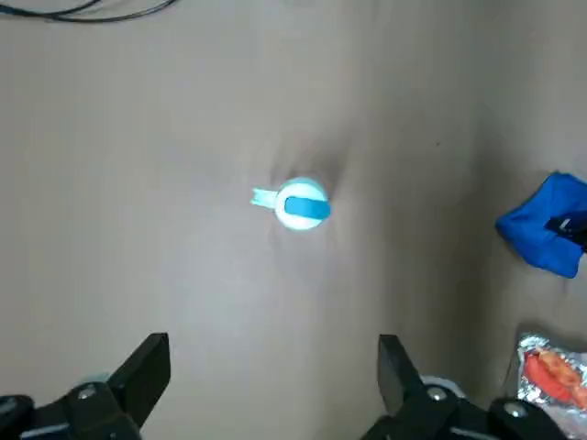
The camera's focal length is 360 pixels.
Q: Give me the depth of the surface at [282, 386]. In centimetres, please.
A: 64.4 centimetres
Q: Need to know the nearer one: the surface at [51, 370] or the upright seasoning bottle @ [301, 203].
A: the upright seasoning bottle @ [301, 203]
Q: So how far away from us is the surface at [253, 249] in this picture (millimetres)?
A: 617 millimetres
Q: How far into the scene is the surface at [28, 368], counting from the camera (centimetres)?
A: 65.5 centimetres
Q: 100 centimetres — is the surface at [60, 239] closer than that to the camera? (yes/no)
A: yes
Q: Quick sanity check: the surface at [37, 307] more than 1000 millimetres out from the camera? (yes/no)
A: no
